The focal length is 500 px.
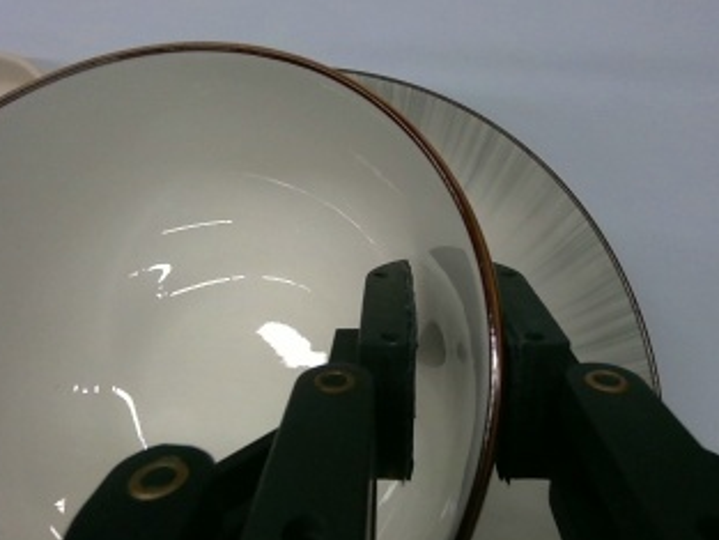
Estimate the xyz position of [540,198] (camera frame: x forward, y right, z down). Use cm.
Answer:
(12.7, 4.7, -1.9)

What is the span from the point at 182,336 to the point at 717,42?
195mm

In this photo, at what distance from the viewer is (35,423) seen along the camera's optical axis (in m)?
0.120

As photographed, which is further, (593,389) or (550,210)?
(550,210)

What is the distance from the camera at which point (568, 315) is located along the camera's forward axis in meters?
0.124

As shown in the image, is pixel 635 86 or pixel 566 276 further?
pixel 635 86

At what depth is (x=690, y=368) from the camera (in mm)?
128

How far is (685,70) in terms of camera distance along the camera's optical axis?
157 mm

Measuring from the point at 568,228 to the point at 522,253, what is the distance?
1.4cm

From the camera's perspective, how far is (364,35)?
18.1cm

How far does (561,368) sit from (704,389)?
8.6 cm

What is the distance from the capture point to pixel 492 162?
0.134 m

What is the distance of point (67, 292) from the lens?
0.398 feet

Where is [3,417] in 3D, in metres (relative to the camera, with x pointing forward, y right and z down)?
(0.112, -0.076, 0.031)

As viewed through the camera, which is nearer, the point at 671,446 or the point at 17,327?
the point at 671,446

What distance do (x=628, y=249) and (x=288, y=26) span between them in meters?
0.143

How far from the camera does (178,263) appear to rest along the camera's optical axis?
13.6 cm

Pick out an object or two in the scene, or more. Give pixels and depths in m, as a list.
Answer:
- bowl [196,226]: 0.130 m
- plate [566,212]: 0.123 m
